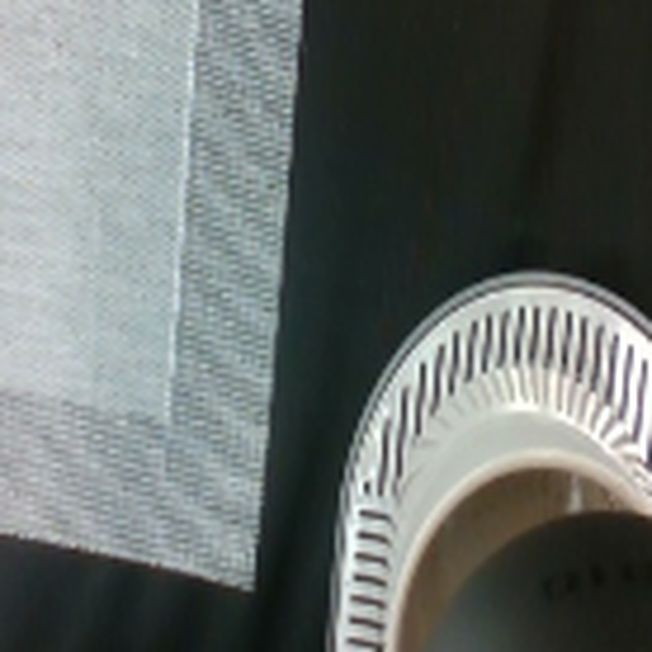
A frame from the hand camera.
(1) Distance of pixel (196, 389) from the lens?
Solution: 47.2 cm
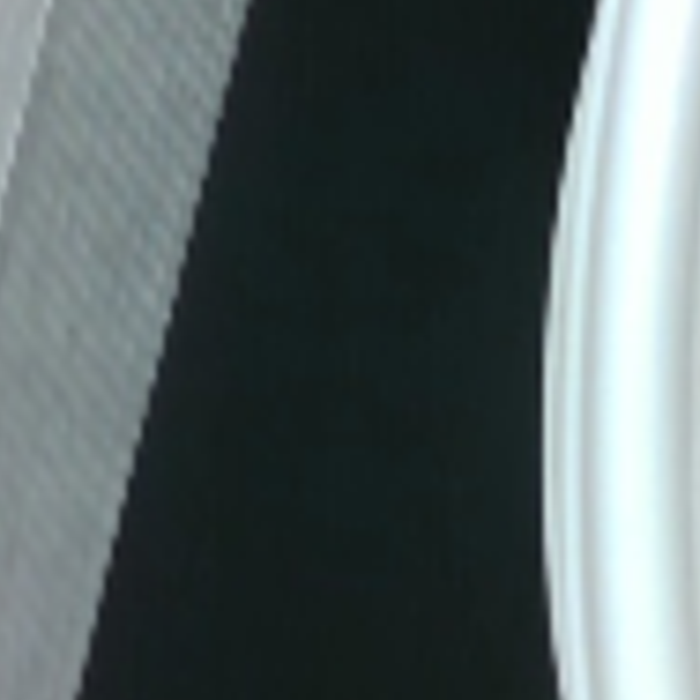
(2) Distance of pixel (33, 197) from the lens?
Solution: 41.4 cm
